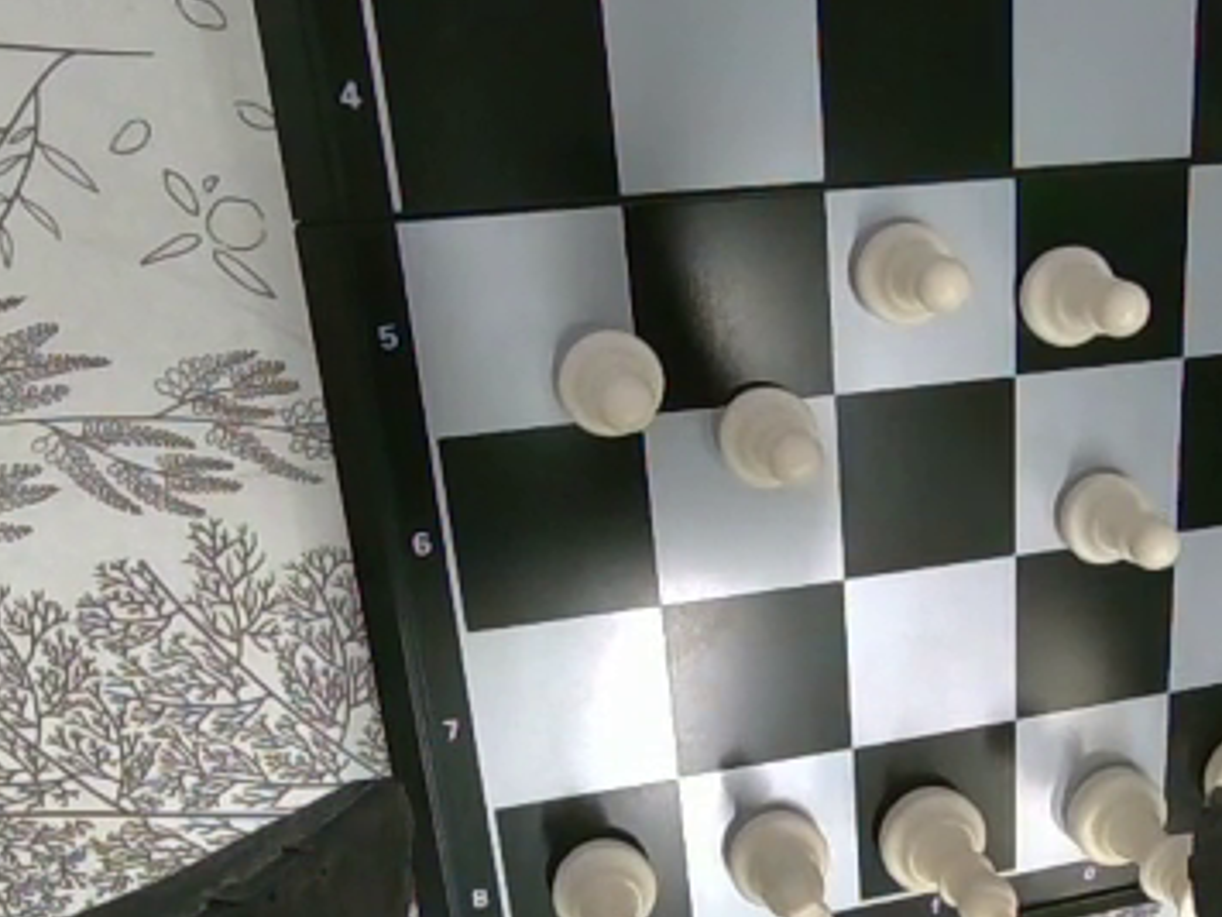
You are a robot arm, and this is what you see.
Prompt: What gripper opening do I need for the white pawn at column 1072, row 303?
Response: 2.0cm

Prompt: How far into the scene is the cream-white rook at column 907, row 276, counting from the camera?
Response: 20.4cm

